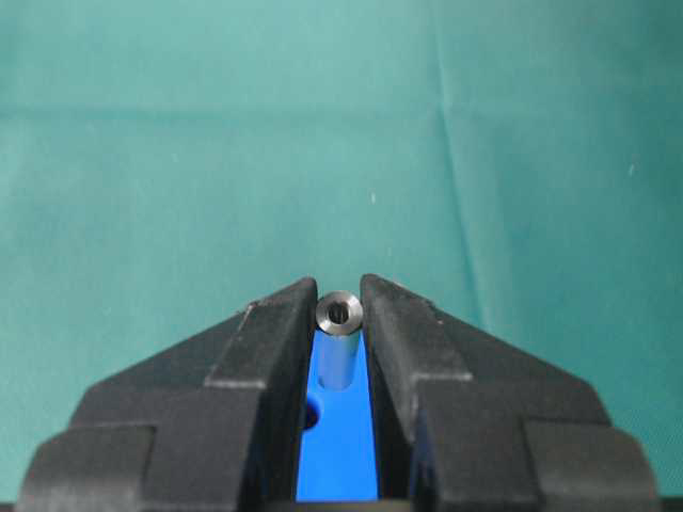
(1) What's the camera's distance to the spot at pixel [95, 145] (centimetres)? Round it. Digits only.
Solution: 32
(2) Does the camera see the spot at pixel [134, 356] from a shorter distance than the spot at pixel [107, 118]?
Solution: yes
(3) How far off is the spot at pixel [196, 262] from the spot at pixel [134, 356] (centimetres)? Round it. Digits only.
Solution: 5
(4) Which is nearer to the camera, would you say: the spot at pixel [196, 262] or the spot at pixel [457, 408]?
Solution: spot at pixel [457, 408]
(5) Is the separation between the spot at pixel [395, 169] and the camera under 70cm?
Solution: yes
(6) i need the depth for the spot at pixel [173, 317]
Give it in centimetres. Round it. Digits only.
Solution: 29
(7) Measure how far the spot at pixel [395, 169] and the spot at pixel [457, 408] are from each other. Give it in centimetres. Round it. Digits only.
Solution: 25
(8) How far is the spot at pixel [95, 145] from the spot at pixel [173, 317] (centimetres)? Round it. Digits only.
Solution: 10
